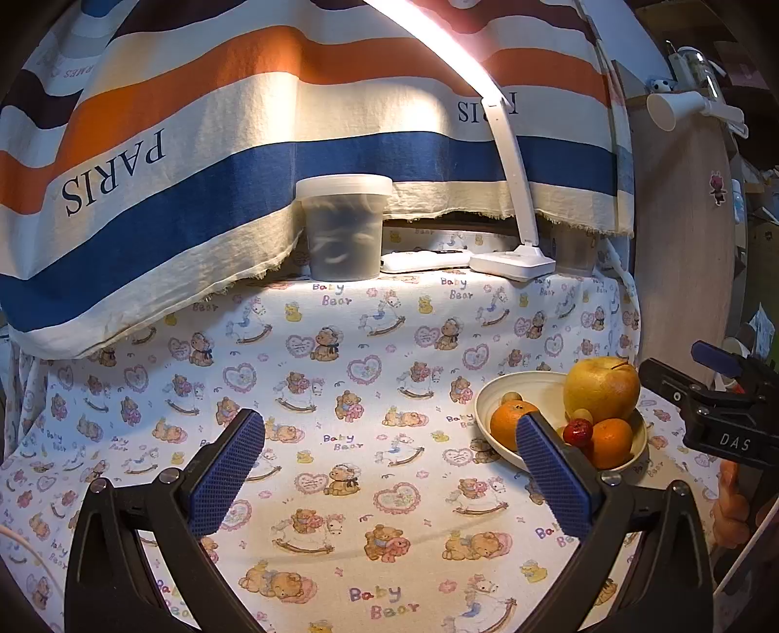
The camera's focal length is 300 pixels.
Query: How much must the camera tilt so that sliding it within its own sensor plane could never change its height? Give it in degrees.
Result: Around 75°
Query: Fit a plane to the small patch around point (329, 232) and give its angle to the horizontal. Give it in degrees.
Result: Around 82°
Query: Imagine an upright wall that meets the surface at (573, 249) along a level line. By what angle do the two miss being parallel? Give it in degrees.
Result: Around 10°
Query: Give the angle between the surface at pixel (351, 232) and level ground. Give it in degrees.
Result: Around 83°
